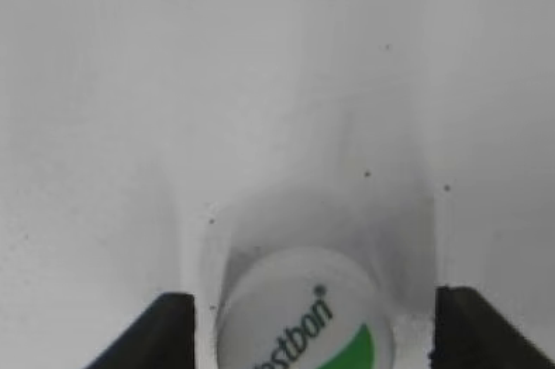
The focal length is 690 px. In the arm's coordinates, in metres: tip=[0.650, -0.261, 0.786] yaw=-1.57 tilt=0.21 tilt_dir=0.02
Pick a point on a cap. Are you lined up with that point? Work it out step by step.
Cap: pixel (304, 355)
Where the gripper would land: (318, 343)
Offset right in the picture ≈ -0.002 m
Offset up in the picture ≈ 0.002 m
Picture right, in the arm's axes = (cos(yaw), sin(yaw)) = (cos(-1.57), sin(-1.57)) = (0.001, -1.000)
Picture up, in the arm's axes = (-sin(yaw), cos(yaw)) = (1.000, 0.001)
Move = offset right × picture right + offset up × picture up = -0.002 × (0.001, -1.000) + 0.002 × (1.000, 0.001) = (0.002, 0.002) m
New position = tip + move = (0.650, -0.261) + (0.002, 0.002) = (0.652, -0.259) m
Distance to move = √(0.002² + 0.002²) = 0.003 m
Lined up (within 0.02 m)? 0.003 < 0.02, so yes
